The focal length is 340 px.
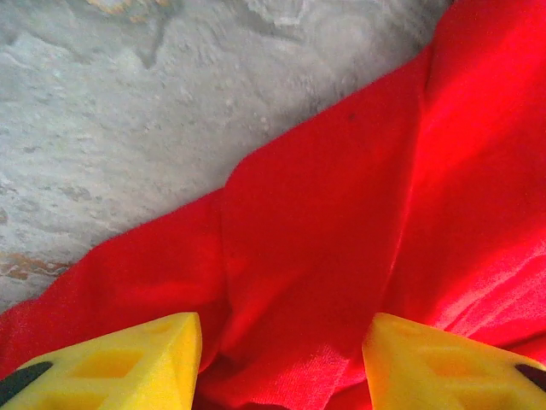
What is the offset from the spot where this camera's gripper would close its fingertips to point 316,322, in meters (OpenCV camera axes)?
(0.009, -0.003, -0.002)

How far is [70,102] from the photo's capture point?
8.6 cm

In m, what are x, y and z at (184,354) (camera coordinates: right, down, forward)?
(-0.022, 0.035, 0.079)

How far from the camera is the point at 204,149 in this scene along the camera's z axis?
9.7cm

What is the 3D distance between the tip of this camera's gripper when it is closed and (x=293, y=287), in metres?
0.013

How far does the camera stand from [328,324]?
0.090 metres

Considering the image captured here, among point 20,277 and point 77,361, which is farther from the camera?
point 20,277

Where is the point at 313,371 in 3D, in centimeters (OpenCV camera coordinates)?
(1.0, 4.6, 9.1)

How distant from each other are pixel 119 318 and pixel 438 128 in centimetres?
10.3

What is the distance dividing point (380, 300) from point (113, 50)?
94 millimetres

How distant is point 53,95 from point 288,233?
7.1cm

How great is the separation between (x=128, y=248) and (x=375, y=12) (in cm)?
9.5

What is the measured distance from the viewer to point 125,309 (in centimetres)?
9.6

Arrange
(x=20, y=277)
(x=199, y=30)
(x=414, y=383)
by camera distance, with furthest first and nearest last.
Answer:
1. (x=20, y=277)
2. (x=199, y=30)
3. (x=414, y=383)

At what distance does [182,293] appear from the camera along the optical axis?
9.7 centimetres

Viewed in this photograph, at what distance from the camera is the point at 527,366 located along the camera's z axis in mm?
62

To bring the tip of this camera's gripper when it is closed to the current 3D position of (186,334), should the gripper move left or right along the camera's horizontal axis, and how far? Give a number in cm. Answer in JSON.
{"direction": "left", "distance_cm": 2.3}

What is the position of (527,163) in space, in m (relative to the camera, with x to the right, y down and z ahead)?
(0.070, -0.012, 0.092)

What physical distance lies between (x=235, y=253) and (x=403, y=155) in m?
0.052

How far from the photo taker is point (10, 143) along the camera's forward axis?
0.290 ft

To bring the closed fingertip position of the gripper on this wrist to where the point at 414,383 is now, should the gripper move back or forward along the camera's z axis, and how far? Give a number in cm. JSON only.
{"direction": "back", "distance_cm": 3.3}

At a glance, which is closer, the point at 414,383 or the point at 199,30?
the point at 414,383

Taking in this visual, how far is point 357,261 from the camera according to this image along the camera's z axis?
9.0 centimetres

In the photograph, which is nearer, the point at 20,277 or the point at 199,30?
the point at 199,30

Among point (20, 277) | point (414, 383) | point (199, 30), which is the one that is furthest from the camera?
point (20, 277)

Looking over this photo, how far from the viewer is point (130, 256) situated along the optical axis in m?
0.098

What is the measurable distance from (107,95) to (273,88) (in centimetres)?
4.4
